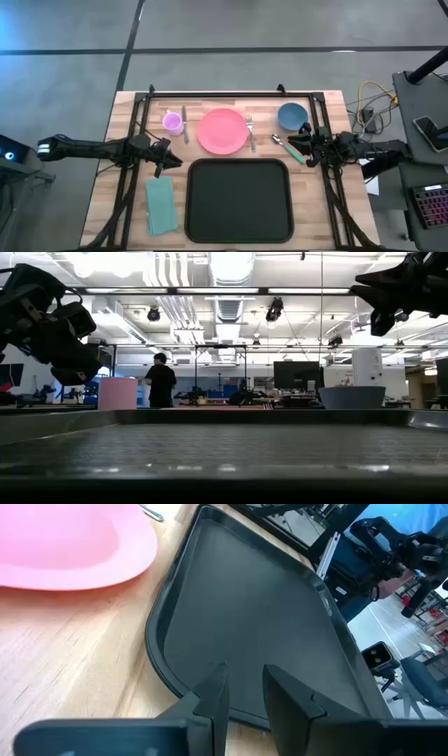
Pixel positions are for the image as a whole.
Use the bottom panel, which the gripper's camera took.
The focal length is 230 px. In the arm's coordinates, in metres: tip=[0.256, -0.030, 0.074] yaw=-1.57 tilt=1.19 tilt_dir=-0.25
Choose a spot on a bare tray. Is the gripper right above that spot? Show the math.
Bare tray: at (266, 624)
Going straight down, the gripper lands at: (183, 725)
Offset right in the picture ≈ 0.086 m
Offset up in the picture ≈ 0.138 m
Picture right, in the arm's axes = (cos(yaw), sin(yaw)) = (cos(-1.57), sin(-1.57)) = (0.001, -1.000)
Picture up, in the arm's axes = (-sin(yaw), cos(yaw)) = (1.000, 0.001)
Move = offset right * picture right + offset up * picture up = 0.086 * (0.001, -1.000) + 0.138 * (1.000, 0.001) = (0.138, -0.086) m
New position = tip + move = (0.256, -0.030) + (0.138, -0.086) = (0.394, -0.116) m
Length of the move = sqrt(0.138^2 + (-0.086)^2) = 0.163 m
Lined up (within 0.02 m)? 0.163 >= 0.02, so no
